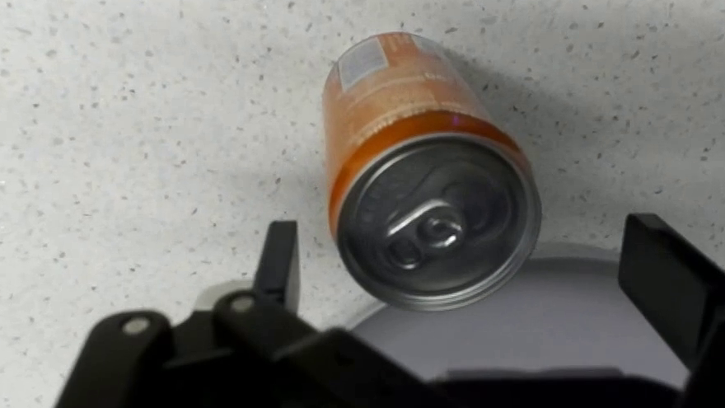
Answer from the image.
what is distance of the orange can seen at (428, 167) to the camera
Report lengths in centimeters.
Roughly 15 centimetres
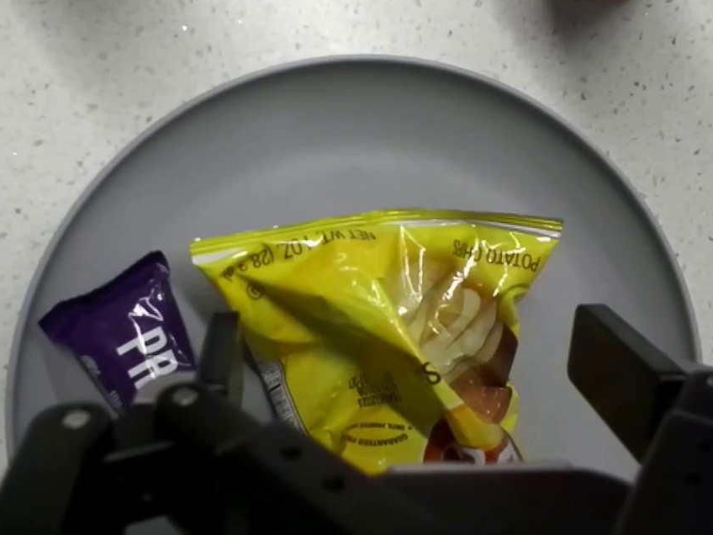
what is distance of the grey plate seen at (353, 135) to the camera
Report lengths in centimeters.
Roughly 24 centimetres
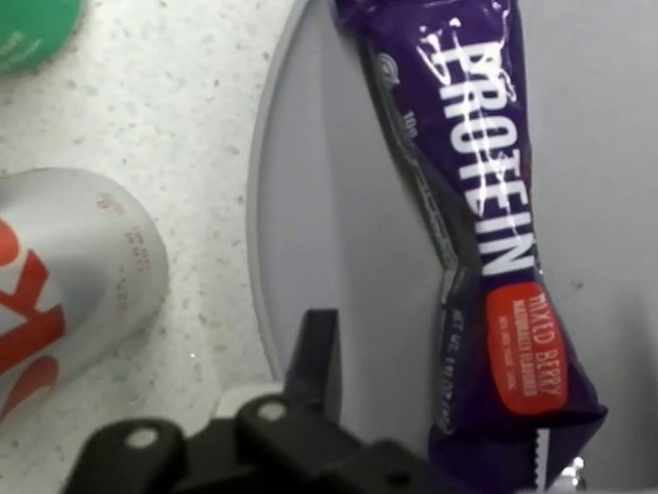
what is distance of the purple protein bar seen at (479, 149) to the camera
Report lengths in centimeters.
Roughly 17 centimetres
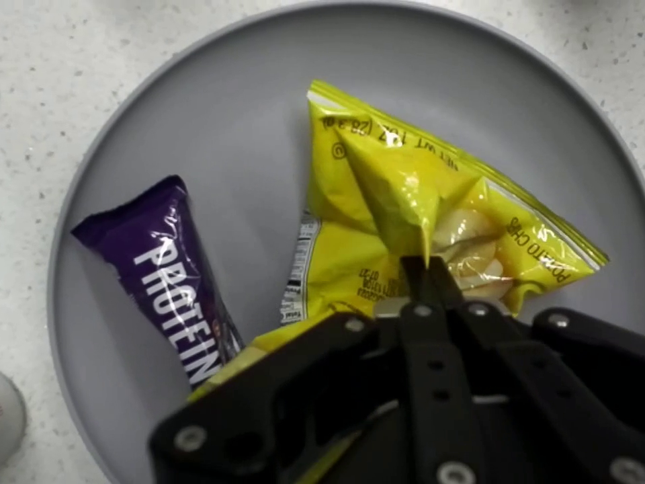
what is distance of the round grey plate seen at (235, 114) to the camera
Report lengths in centimeters.
Roughly 21 centimetres
